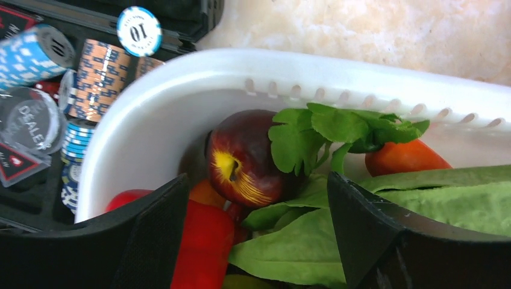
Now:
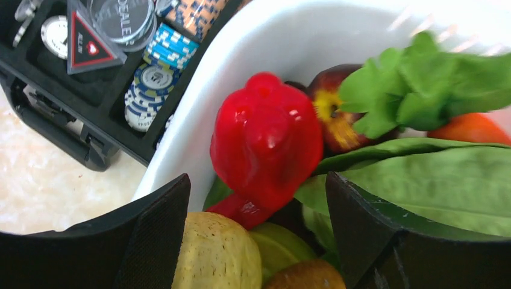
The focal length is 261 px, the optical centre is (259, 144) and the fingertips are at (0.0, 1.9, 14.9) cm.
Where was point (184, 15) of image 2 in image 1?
[84, 109]
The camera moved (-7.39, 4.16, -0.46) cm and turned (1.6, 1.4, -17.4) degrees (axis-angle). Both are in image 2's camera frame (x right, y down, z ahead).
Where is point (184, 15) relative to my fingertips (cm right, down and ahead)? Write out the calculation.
Match in image 1: (84, 109)
Lens distortion: small
With the camera's turn undone = (84, 109) rotated by (-1.6, -1.4, 17.4) degrees = (94, 64)
Parallax in x = 94 − 184 = -90 px
Pixels from centre = 94 − 259 = -165 px
Depth = (focal length × move right − pixels from centre × move ahead) / parallax = (261 × (-7.39) − (-165) × (-0.46)) / (-90) = (-1928.79 − 75.9) / (-90) = -2004.69 / (-90) = 22.3 cm
Right of the camera = (x − centre x) × depth / focal length = (184 − 259) × 22.3 / 261 = -6.4 cm
Down from the camera = (y − centre y) × depth / focal length = (15 − 144) × 22.3 / 261 = -11.0 cm
Offset = (right, down, depth) − fingertips = (-6.4, -11.0, 22.3) − (0.0, 1.9, 14.9) = (-6.4, -12.9, 7.4) cm
Between the fingers? no
